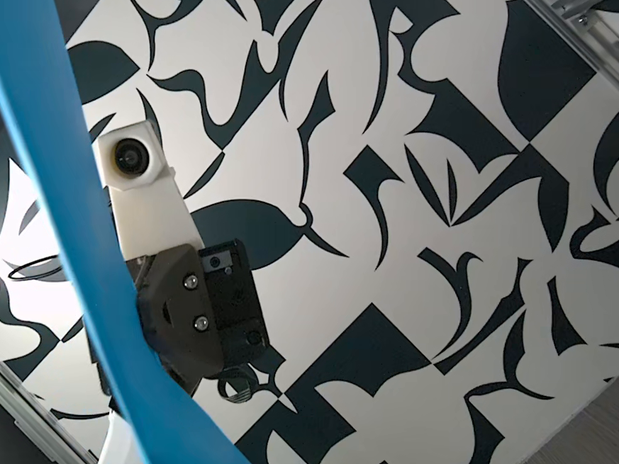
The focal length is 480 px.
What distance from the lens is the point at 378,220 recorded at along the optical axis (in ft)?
2.544

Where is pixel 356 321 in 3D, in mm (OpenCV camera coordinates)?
(67, 134, 795)

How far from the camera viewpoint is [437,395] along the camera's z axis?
0.818 m

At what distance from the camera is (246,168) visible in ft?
2.450

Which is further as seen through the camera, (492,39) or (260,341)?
(492,39)

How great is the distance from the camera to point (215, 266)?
10.93 inches

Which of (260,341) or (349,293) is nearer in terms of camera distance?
(260,341)

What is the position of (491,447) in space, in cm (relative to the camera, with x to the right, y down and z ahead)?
(27.9, 32.0, 83.3)

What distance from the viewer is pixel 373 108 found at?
29.55 inches

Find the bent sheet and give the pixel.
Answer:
(43,89)

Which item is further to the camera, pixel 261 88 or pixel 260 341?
pixel 261 88

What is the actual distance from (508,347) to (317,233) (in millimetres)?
338

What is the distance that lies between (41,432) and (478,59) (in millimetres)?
906

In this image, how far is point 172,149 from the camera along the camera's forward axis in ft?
2.399

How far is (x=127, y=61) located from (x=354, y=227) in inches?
17.02

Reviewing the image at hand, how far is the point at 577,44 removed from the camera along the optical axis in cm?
74.9

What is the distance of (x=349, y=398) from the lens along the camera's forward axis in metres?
0.810

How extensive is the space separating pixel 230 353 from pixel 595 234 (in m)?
0.711
